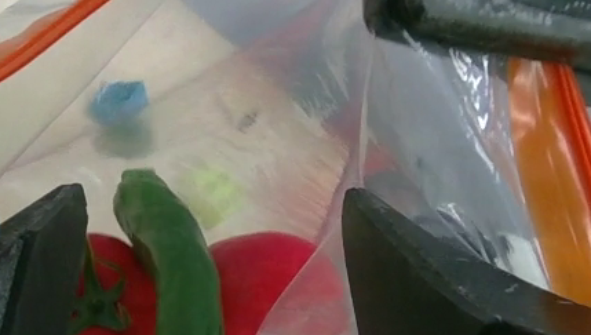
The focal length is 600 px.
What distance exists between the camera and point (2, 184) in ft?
1.178

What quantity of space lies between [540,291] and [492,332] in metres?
0.021

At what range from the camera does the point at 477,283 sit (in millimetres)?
92

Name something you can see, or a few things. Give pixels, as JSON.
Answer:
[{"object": "green cucumber", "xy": [174, 306]}]

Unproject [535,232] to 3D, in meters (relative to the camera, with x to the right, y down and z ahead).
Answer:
(0.038, 0.010, 0.103)

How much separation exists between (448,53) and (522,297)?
0.115ft

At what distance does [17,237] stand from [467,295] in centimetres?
7.3

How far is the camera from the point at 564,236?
0.101 metres

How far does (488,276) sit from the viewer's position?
0.312ft

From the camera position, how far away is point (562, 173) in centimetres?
9.8

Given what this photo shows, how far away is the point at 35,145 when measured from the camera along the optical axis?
1.278ft

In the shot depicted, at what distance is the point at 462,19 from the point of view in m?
0.077

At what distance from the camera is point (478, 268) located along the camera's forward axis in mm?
99

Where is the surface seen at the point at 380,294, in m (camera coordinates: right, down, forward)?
(0.016, 0.024, 0.119)
